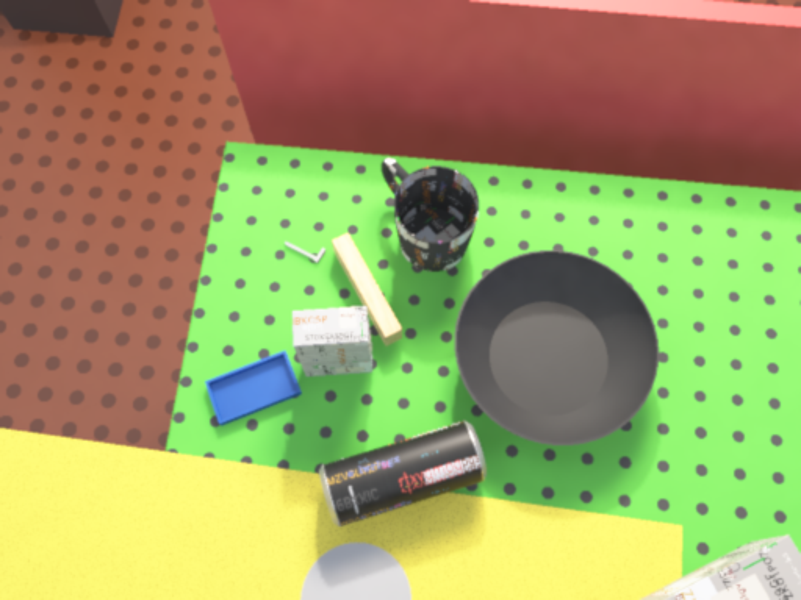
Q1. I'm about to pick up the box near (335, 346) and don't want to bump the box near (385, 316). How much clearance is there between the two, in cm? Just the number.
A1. 1.0

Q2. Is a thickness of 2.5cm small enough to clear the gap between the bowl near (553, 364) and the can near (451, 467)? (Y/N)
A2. N

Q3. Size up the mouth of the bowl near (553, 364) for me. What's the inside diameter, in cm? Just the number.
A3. 17.4

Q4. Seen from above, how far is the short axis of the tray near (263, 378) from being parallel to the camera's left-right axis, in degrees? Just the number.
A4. 69

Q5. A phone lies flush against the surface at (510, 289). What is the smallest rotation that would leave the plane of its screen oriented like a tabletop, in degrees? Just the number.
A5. 46

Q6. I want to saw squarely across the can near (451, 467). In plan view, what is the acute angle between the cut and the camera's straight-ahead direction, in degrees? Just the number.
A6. 17

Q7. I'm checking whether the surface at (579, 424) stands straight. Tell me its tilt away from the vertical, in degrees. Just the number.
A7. 45

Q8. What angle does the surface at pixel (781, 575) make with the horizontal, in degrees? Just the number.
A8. 0

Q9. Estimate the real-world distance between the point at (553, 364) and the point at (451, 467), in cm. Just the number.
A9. 14.9

